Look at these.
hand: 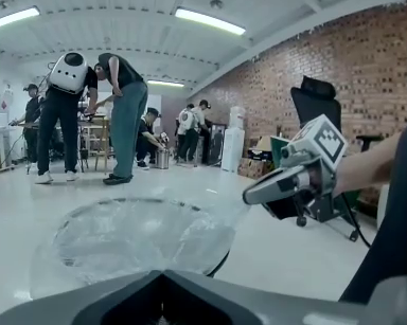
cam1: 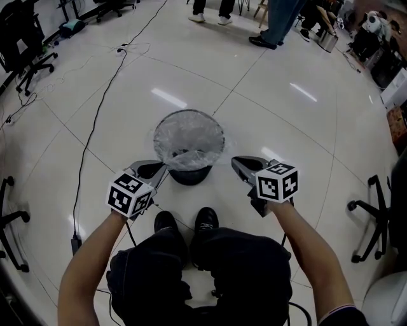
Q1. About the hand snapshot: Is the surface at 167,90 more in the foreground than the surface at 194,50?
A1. No.

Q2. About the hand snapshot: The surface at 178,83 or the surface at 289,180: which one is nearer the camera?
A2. The surface at 289,180.

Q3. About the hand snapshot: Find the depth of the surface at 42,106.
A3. Roughly 3.5 ft.

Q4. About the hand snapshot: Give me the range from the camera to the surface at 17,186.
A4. Roughly 3.0 ft.

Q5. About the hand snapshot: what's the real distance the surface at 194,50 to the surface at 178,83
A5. Roughly 5.1 ft.

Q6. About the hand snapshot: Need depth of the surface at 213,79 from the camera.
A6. Roughly 15.5 ft.

